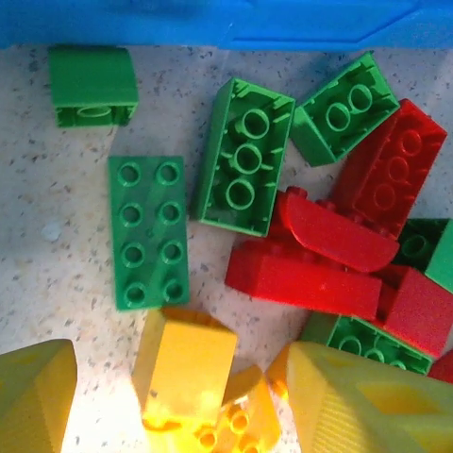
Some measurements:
**Operator question: how far should I jog the arm left/right and up/down to center on the green brick located at [147, 184]? [millimetres] A rough figure will do. Number only. Count right and up as positive.**
-14, 20

**Operator question: how far should I jog the arm left/right and up/down to center on the translucent blue plastic tray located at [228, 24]? [millimetres] A rough figure will do. Number only. Positive means right and up.**
17, 78

**how far till the fingertips are even with the green brick located at [147, 184]
[millimetres] A rough figure will do. Number only.**
74

**The yellow brick located at [187, 348] within 73 mm of the fingers' ends?**
yes

